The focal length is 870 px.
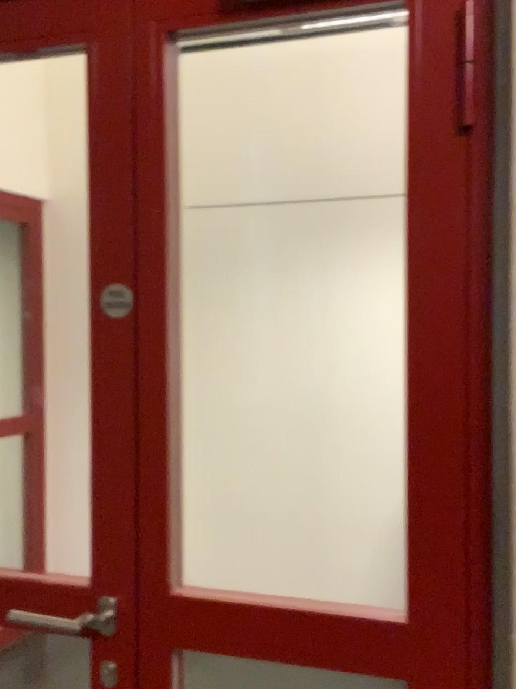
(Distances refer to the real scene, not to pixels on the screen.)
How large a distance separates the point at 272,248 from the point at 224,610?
2950 mm

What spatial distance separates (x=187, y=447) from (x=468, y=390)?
3214 millimetres

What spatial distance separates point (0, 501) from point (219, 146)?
7.02ft

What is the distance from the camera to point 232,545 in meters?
4.37

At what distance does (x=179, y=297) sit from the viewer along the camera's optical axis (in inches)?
172

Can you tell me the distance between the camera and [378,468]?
4.11 metres

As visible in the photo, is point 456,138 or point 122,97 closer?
point 456,138

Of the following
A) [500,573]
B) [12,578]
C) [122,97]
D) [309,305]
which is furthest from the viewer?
[309,305]

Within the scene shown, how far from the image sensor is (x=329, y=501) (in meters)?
4.21

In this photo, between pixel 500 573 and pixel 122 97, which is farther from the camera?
pixel 122 97

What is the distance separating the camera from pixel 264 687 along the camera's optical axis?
365 cm

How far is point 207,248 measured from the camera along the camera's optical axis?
4383mm

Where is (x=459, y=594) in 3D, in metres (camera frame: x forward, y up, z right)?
(1.31, -0.37, 0.30)

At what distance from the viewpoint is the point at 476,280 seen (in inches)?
50.3

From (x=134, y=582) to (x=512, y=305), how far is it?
0.79m

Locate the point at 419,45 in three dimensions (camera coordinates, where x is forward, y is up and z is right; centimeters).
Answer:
(132, 45, 24)

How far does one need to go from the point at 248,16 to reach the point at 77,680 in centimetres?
318

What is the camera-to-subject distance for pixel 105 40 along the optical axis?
1.50 m

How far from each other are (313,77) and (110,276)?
9.62 ft

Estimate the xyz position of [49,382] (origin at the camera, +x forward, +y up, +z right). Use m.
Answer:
(4.44, -0.19, -1.06)

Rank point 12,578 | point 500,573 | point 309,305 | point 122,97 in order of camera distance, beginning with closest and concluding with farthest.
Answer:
point 500,573 < point 122,97 < point 12,578 < point 309,305

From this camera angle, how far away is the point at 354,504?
4163 millimetres
